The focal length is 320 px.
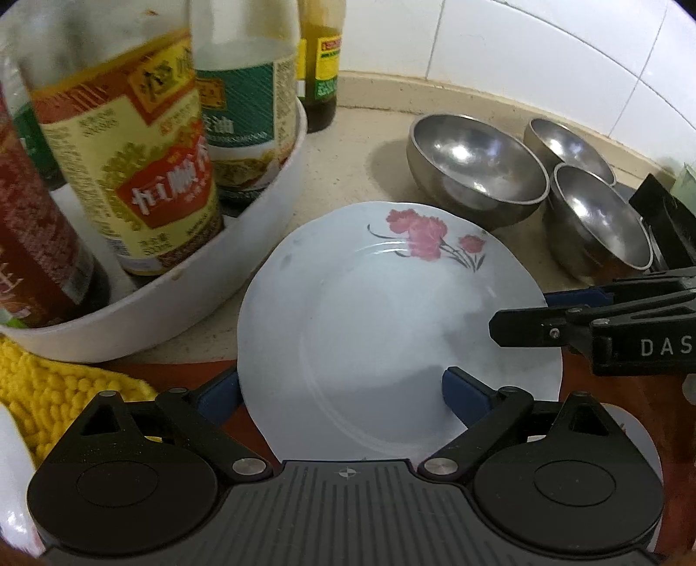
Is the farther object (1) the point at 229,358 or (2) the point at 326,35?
(2) the point at 326,35

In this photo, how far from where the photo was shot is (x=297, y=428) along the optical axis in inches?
5.12

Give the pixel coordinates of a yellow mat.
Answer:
[47,392]

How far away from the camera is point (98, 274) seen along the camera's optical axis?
0.492ft

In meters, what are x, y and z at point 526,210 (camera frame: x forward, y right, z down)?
(0.195, 0.124, -0.058)

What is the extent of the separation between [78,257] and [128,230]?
0.058m

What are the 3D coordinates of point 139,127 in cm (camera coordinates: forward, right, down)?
(7.8, -6.6, -5.3)

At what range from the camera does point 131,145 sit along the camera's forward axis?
3.15 inches

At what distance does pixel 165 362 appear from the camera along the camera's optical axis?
0.161m

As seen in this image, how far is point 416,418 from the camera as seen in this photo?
13.9 centimetres

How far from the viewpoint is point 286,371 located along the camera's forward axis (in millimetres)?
142

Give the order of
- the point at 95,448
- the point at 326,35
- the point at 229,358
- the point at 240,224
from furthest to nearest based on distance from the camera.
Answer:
1. the point at 326,35
2. the point at 229,358
3. the point at 240,224
4. the point at 95,448

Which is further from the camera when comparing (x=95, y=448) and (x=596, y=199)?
(x=596, y=199)

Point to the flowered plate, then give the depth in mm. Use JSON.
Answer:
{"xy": [391, 322], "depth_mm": 165}

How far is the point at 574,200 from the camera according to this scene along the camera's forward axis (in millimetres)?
222

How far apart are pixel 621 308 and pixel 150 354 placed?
231 millimetres

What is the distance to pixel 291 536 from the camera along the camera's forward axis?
1.65 inches

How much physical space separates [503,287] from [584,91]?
14.75 inches
